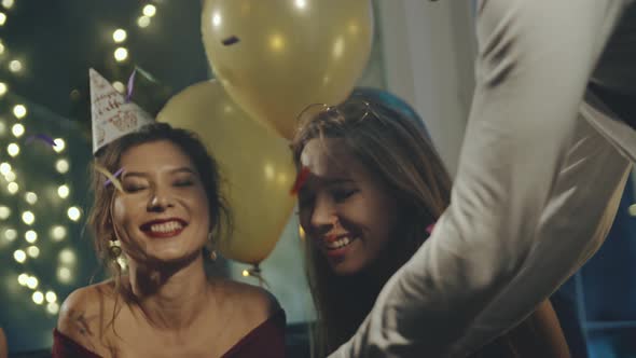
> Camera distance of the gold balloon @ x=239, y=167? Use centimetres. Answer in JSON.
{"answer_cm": 178}
